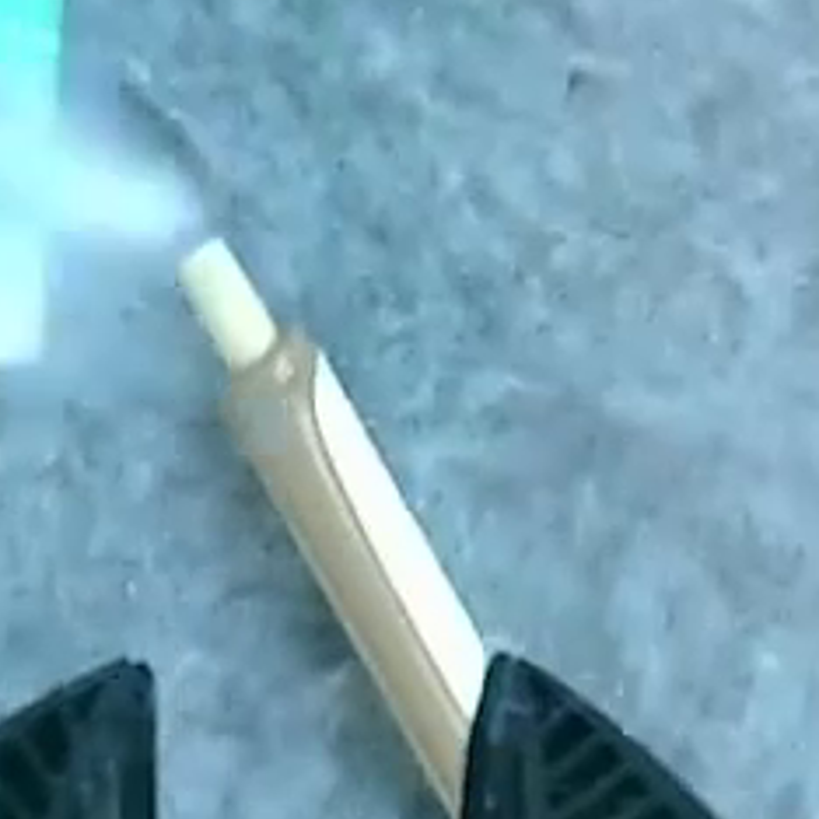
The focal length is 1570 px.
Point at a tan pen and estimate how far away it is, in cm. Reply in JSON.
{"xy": [288, 414], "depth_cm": 15.1}
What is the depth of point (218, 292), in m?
0.152
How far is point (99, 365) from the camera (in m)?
0.156
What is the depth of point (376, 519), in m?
0.150
